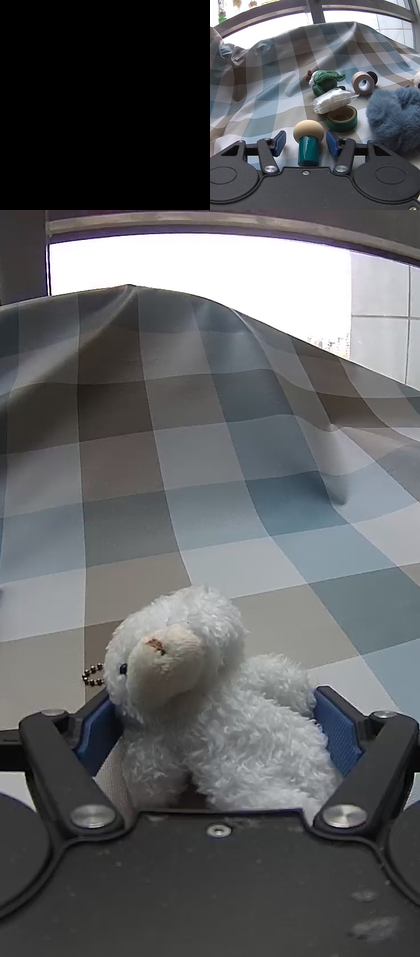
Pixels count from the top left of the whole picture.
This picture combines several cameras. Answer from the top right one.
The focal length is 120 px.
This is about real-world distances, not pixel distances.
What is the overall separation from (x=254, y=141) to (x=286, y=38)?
0.384m

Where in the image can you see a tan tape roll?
[363, 84]

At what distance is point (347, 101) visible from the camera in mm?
168

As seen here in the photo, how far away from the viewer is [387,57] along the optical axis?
386 mm

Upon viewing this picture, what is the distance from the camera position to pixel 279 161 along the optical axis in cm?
13.2

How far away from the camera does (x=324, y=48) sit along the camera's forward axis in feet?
1.307

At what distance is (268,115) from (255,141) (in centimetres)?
7.7

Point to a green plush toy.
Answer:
(324, 81)

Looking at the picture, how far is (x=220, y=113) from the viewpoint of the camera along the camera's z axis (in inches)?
11.46

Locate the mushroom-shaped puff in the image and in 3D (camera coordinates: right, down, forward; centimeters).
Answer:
[308,138], at (-0.7, 3.6, 12.5)

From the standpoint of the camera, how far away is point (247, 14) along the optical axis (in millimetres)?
442

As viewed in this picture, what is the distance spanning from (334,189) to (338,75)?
0.765 feet

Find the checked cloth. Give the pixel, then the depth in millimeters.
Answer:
(240,97), 344 millimeters

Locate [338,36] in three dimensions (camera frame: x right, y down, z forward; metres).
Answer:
(0.097, -0.271, 0.415)

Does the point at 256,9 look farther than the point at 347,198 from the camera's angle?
Yes

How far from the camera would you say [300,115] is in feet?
0.716

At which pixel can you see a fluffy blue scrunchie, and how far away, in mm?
(398, 119), 105 mm

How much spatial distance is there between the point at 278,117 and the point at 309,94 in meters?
0.102

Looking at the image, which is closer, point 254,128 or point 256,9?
point 254,128

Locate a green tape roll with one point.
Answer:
[341,118]

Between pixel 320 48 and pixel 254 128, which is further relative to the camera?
pixel 320 48

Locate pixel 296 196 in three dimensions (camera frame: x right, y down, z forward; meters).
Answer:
(-0.007, 0.040, 0.041)

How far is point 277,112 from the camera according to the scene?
0.803 feet
